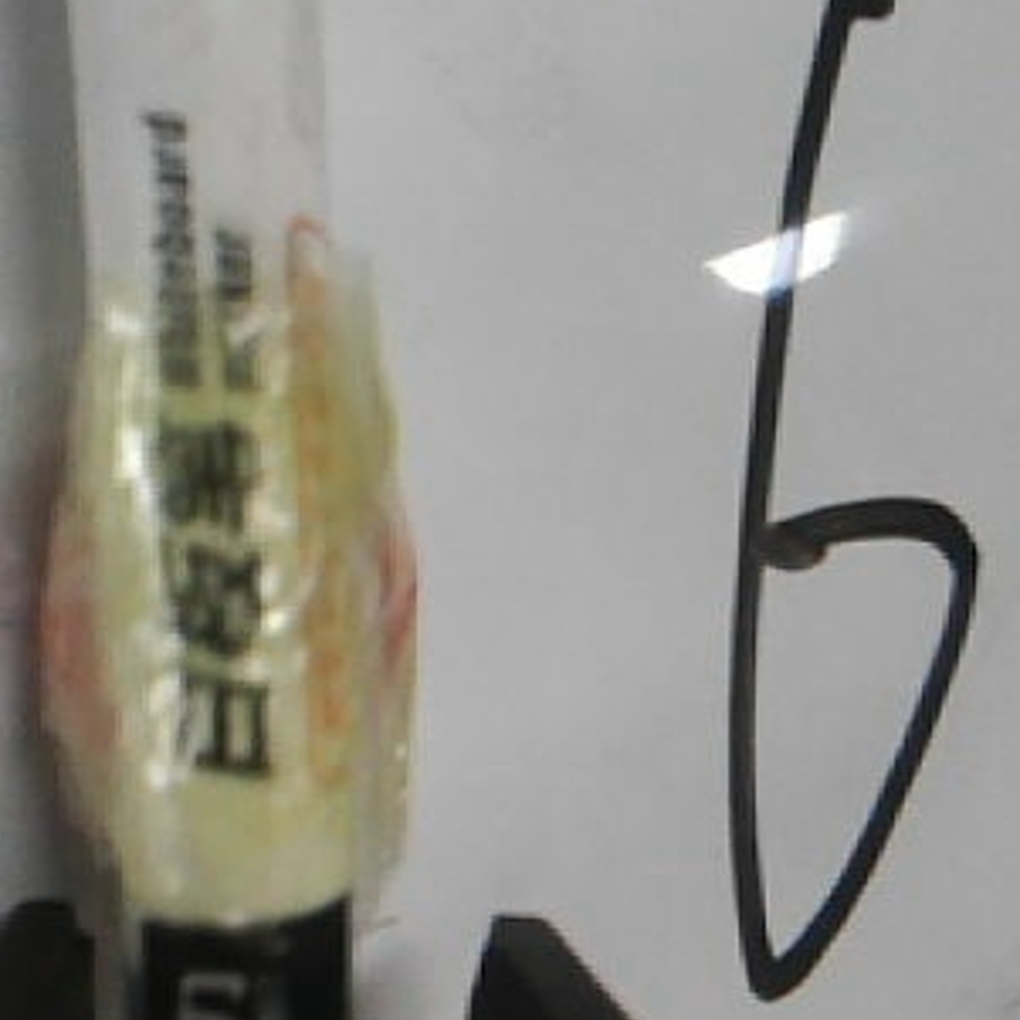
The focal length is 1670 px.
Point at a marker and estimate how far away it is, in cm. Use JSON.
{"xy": [228, 594], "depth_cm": 9.5}
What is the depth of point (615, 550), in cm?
13.5
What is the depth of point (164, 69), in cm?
9.2
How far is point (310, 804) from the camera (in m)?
0.102
